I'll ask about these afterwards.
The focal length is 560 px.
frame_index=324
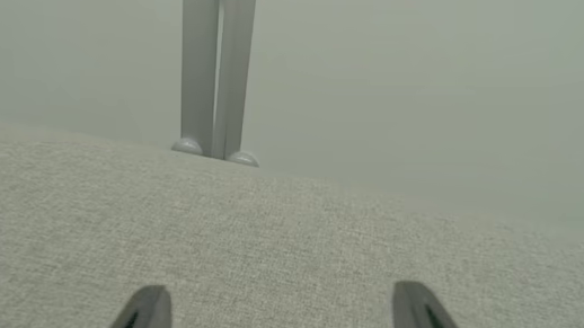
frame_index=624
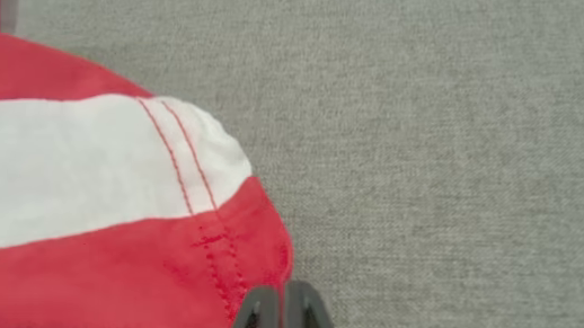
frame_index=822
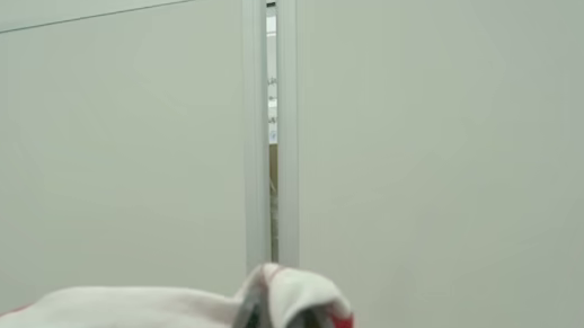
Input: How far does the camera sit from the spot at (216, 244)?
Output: Roughly 33.7 inches
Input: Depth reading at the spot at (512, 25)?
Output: Roughly 32.9 inches
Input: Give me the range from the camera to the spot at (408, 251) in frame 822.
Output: Roughly 31.2 inches
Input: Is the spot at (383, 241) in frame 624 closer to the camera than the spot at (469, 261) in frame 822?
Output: Yes
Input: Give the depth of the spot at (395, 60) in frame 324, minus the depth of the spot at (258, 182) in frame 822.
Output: -10.4 inches
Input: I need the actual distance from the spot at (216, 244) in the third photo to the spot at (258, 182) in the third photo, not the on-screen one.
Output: Roughly 4.6 inches
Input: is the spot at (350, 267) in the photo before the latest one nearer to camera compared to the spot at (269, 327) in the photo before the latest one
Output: No
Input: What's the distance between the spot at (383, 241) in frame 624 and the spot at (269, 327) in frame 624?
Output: Roughly 2.5 inches
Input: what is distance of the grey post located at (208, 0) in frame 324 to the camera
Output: Roughly 24.1 inches
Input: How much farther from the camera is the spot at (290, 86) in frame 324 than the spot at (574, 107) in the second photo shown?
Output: 17.8 inches
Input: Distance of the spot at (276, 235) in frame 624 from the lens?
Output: Roughly 4.7 inches
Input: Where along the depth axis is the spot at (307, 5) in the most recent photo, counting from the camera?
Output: Roughly 35.7 inches
